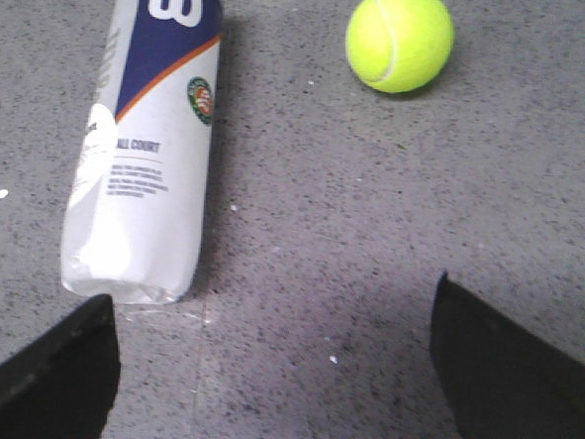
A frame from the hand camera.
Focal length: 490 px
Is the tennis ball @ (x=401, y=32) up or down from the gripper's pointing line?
Up

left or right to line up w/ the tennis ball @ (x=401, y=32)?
Right

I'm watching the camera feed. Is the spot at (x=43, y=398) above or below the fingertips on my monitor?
Below

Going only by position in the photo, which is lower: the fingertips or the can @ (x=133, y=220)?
The fingertips

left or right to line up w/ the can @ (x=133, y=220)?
Left

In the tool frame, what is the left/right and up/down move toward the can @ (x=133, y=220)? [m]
0.071m left; 0.030m down

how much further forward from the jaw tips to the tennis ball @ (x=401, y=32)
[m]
Roughly 0.208m

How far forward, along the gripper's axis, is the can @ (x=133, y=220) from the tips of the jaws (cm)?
Roughly 12.7cm

